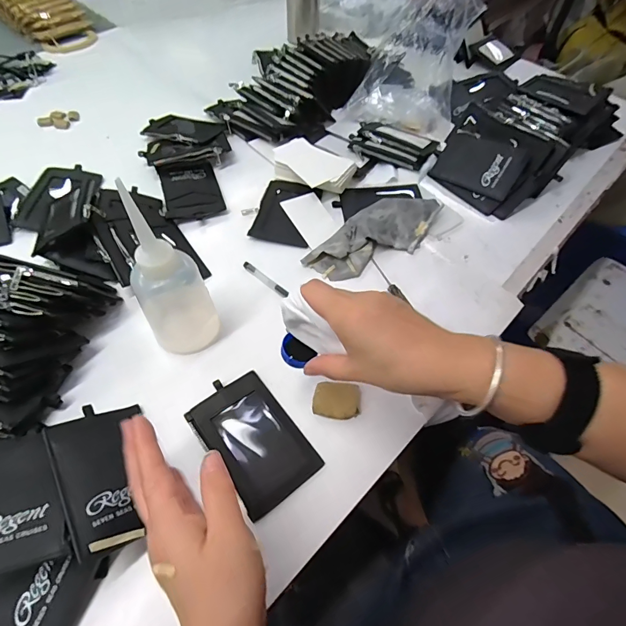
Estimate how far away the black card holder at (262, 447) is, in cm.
34.1
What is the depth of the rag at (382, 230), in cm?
47.2
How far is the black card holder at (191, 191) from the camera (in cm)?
51.4
